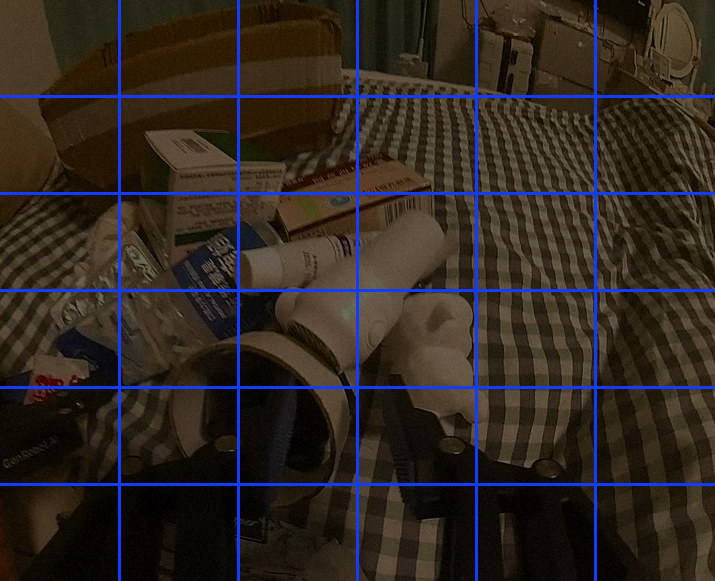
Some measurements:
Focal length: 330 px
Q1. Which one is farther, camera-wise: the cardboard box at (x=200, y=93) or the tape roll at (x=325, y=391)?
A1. cardboard box

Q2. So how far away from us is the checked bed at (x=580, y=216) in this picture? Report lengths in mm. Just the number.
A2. 265

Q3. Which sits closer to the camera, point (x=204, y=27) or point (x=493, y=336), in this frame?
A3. point (x=493, y=336)

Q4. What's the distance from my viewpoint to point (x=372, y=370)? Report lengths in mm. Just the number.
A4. 185

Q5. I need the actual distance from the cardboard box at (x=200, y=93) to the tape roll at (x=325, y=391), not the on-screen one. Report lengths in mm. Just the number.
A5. 243

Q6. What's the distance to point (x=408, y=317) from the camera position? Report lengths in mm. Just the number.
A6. 166

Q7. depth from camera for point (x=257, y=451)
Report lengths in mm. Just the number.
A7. 72

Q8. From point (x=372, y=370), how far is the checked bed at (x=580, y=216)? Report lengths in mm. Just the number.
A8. 256

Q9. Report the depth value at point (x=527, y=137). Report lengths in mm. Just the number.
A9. 345

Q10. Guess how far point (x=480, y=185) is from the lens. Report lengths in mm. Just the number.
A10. 287

